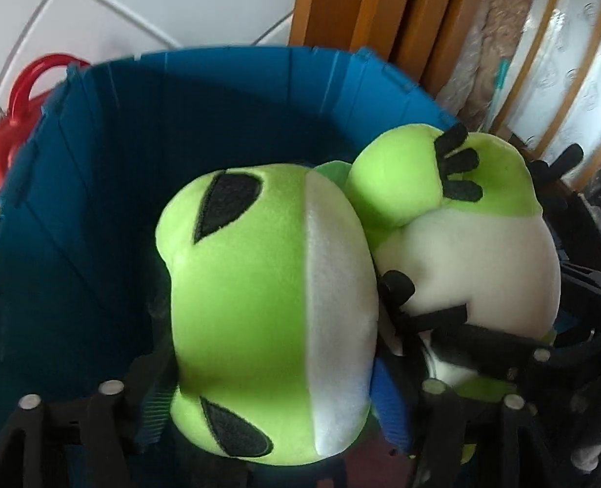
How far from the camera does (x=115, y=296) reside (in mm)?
258

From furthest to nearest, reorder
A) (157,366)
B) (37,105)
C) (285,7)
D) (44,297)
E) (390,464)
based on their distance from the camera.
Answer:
(285,7)
(37,105)
(390,464)
(44,297)
(157,366)

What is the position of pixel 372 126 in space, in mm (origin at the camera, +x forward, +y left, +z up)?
(381, -101, 160)

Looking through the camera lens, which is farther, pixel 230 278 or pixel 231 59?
pixel 231 59

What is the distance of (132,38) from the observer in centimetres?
40.0

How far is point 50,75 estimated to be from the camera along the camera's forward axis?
312 millimetres

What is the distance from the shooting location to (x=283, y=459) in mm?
86

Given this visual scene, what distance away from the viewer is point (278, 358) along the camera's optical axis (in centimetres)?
8.1

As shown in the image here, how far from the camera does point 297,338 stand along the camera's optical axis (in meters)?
0.081

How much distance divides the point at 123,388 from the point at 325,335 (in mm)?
60

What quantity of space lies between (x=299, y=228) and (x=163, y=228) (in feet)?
0.163

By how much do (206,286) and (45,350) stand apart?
13.4 centimetres

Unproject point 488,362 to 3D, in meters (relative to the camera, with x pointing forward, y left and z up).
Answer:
(0.089, -0.071, -0.042)

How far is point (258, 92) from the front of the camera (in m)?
0.378

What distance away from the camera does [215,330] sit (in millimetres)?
82

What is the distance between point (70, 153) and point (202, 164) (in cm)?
23.8

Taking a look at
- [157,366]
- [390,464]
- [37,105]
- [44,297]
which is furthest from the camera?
[37,105]

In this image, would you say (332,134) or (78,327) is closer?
(78,327)

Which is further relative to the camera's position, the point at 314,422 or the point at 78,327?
the point at 78,327

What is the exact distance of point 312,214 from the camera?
0.303ft

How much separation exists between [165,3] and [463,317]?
0.628m

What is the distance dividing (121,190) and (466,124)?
107.9cm

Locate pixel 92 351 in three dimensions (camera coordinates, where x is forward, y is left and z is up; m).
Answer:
(0.180, 0.159, -0.084)
